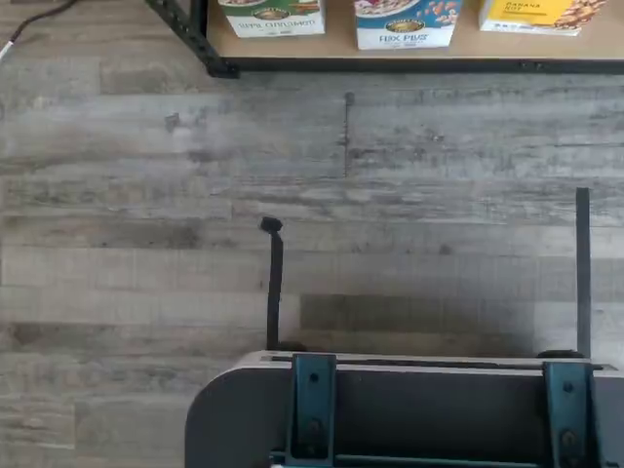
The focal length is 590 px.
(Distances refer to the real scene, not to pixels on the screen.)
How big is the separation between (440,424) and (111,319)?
595mm

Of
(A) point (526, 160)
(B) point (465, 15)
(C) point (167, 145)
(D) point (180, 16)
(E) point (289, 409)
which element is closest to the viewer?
(E) point (289, 409)

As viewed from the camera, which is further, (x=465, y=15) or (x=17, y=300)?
(x=17, y=300)

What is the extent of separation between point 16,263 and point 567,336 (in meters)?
0.88

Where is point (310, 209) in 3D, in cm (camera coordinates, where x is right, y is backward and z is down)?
(-1.5, -91.6, -5.6)

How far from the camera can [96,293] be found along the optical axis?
0.96 metres

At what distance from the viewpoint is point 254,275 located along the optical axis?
92.7 cm

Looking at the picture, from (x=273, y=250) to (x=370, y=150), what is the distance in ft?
0.71

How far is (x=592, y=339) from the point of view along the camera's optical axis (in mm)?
870

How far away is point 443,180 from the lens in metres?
0.89

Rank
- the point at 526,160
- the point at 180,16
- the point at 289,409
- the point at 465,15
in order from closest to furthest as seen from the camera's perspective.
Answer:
the point at 289,409, the point at 180,16, the point at 465,15, the point at 526,160

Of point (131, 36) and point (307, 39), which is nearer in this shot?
point (307, 39)

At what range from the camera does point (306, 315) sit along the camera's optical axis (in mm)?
918

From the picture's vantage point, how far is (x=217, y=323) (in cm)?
93.4

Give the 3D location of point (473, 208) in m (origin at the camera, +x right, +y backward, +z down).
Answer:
(0.231, -0.887, -0.055)

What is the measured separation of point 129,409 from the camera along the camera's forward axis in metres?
0.95

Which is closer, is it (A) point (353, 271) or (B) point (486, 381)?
(B) point (486, 381)

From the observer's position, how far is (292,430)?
549 millimetres

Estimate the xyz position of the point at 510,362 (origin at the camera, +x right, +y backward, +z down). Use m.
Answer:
(0.202, -0.626, 0.124)

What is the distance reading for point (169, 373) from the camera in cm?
94.2

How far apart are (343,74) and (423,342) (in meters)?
0.43

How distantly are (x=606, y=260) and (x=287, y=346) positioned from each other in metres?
0.49

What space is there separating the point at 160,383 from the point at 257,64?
1.709 feet
